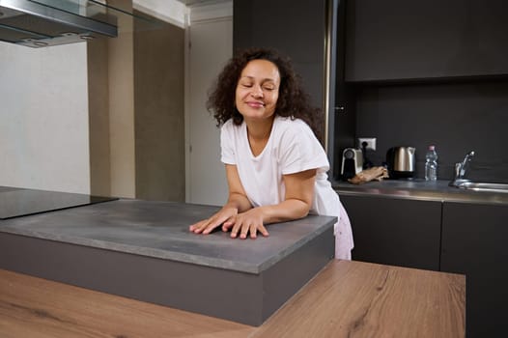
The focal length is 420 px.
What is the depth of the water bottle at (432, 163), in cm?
277.7
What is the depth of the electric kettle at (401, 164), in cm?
273.0
